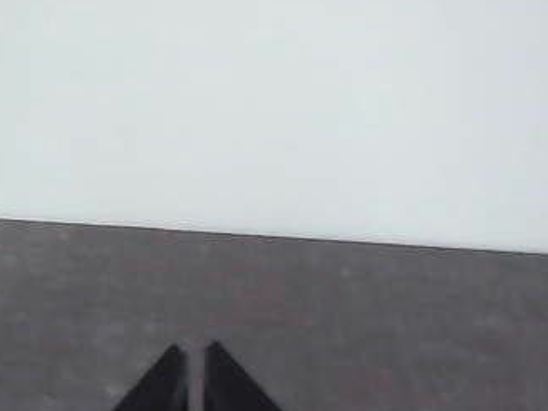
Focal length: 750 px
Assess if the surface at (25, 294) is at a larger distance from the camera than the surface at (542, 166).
No.
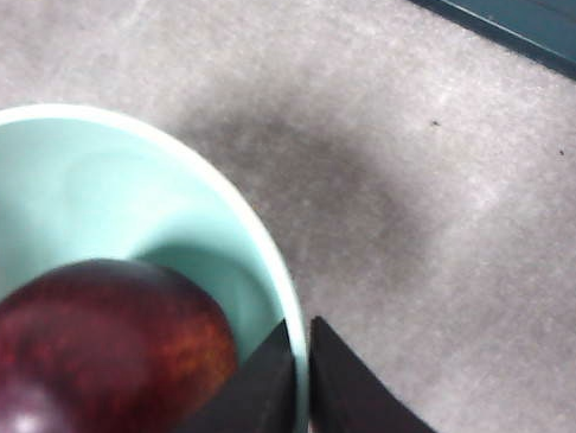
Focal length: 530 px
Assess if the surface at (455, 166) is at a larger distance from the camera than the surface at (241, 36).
No.
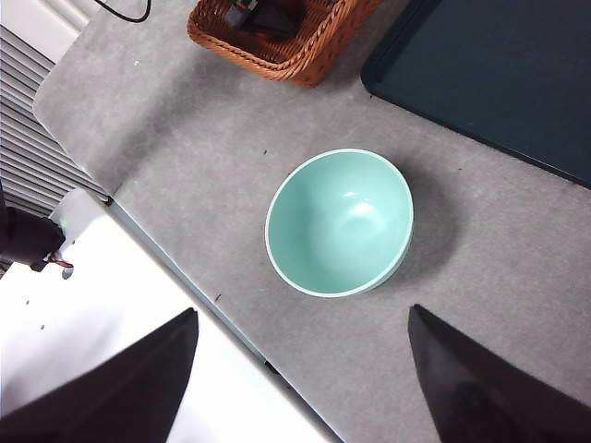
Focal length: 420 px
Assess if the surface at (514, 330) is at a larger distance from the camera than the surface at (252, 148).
No.
